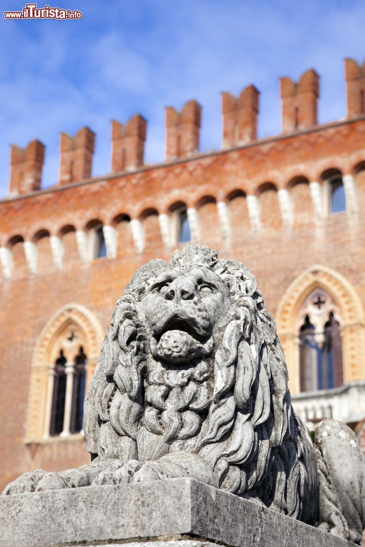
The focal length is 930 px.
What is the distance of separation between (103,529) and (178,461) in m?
0.42

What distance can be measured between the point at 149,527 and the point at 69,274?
17.3m

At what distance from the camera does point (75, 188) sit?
66.7 feet

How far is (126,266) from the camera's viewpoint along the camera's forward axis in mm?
19375

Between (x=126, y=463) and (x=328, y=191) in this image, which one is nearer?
(x=126, y=463)

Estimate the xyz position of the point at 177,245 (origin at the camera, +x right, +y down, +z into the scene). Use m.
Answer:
(-0.11, -0.57, 19.09)

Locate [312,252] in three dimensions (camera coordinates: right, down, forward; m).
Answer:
(2.43, -0.38, 17.44)

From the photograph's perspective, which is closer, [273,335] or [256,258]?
[273,335]

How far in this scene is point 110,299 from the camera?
1914 centimetres

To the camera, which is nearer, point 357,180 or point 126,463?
point 126,463

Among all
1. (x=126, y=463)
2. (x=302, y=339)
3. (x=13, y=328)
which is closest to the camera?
(x=126, y=463)

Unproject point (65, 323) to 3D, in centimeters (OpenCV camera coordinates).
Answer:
(-248, 105, 1970)

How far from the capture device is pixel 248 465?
3621 mm

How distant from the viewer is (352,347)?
54.0 feet

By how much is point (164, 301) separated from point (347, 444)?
1315mm

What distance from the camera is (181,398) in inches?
146

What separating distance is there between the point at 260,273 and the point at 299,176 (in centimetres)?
204

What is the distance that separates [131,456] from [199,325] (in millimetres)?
590

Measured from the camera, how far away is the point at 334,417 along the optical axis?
51.6ft

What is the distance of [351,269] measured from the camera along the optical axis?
16922 mm

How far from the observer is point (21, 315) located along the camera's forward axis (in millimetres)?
20281

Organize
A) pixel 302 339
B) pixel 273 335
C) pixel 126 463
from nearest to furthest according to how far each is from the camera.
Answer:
pixel 126 463
pixel 273 335
pixel 302 339

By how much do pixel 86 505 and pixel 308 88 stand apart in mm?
16133
